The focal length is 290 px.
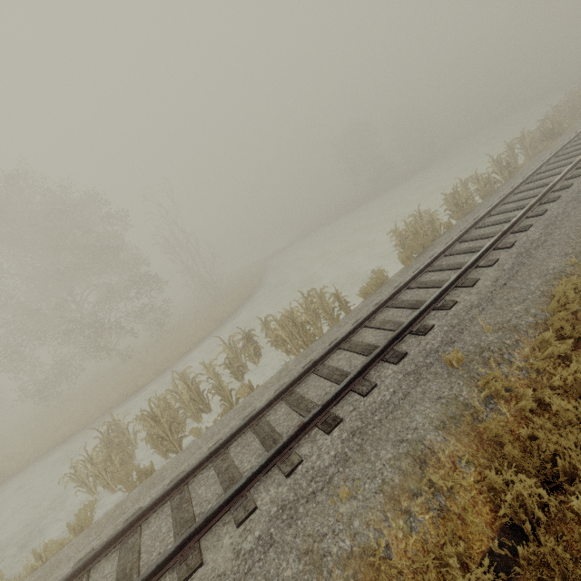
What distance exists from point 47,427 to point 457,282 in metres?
23.7

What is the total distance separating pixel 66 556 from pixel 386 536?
23.2 feet

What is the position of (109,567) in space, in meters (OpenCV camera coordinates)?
(-3.18, 4.87, 5.11)

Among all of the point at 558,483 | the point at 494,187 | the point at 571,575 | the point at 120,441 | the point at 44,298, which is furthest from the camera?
the point at 44,298

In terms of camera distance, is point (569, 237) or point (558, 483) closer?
point (558, 483)

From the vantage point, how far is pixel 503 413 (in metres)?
4.40

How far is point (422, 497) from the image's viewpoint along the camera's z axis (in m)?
3.85

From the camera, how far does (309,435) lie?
5473 millimetres

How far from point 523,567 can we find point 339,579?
1.97 metres

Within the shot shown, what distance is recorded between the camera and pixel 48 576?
5.98 metres

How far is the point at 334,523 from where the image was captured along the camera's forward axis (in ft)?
13.0

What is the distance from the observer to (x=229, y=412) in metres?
8.12

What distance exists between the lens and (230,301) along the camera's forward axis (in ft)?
85.3

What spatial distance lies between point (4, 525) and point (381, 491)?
1502 cm

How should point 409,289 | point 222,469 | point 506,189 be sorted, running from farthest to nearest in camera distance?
point 506,189
point 409,289
point 222,469

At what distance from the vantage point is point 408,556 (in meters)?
3.47

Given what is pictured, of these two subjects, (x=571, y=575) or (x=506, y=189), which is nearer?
(x=571, y=575)

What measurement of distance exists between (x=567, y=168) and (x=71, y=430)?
85.7 feet

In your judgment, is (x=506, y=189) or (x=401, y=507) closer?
(x=401, y=507)

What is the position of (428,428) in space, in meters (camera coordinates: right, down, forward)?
(2.13, 2.14, 4.50)
